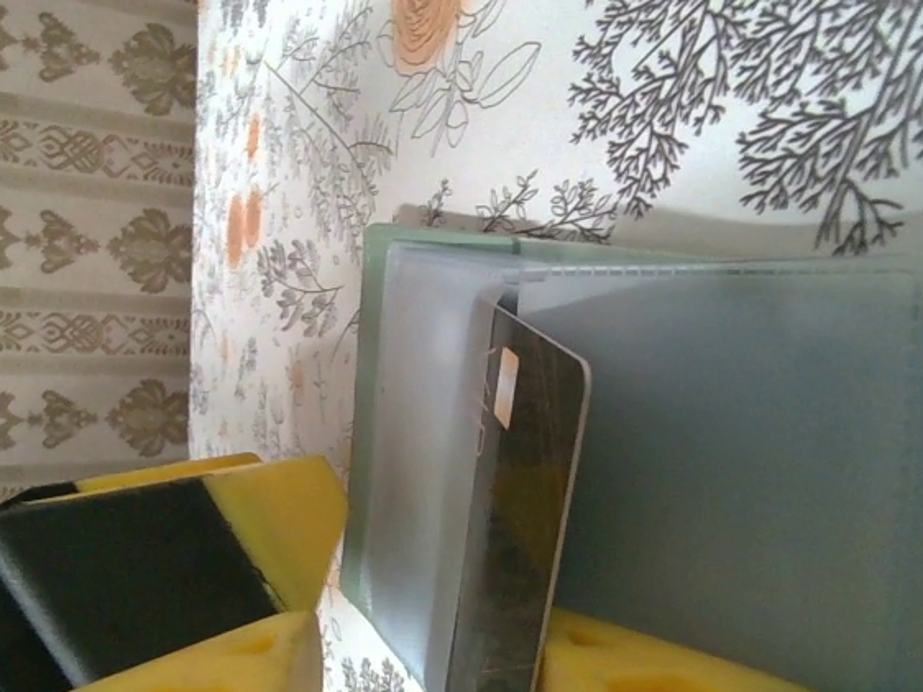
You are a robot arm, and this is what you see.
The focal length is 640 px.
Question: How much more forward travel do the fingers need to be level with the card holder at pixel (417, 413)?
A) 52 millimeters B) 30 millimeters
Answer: A) 52 millimeters

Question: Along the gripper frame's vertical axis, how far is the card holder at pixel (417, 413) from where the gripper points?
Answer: 10 millimeters up.

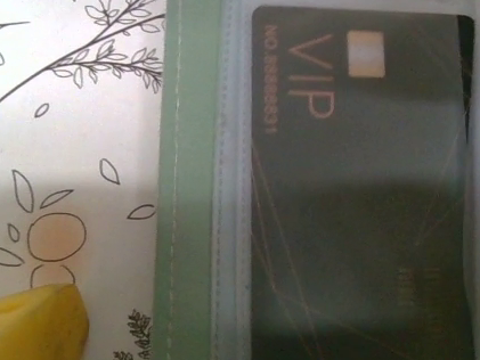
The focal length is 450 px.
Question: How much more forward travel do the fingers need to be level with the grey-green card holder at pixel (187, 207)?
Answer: 8 millimeters.

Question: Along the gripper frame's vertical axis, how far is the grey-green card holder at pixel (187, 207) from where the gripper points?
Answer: 18 millimeters up.

